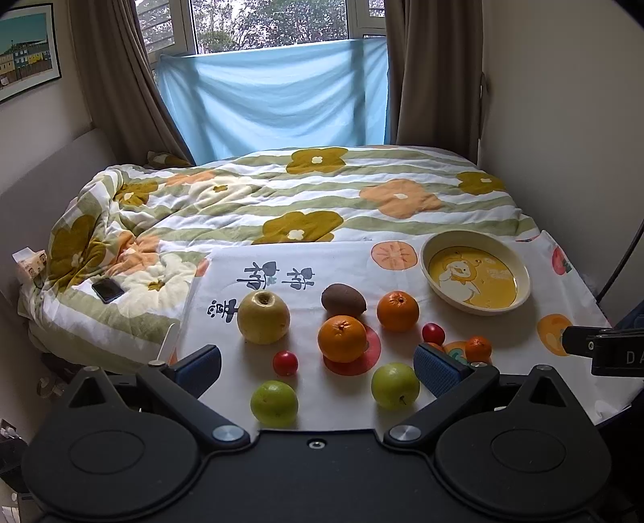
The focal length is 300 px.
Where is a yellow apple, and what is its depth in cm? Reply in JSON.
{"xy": [264, 317], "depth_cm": 38.2}
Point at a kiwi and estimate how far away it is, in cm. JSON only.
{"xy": [343, 300], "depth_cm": 42.1}
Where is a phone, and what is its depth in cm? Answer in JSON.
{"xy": [107, 290], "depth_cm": 79.8}
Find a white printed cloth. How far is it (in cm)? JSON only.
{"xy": [362, 262], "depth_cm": 52.1}
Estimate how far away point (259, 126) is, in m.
1.58
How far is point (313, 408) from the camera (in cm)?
33.7
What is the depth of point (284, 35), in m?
1.23
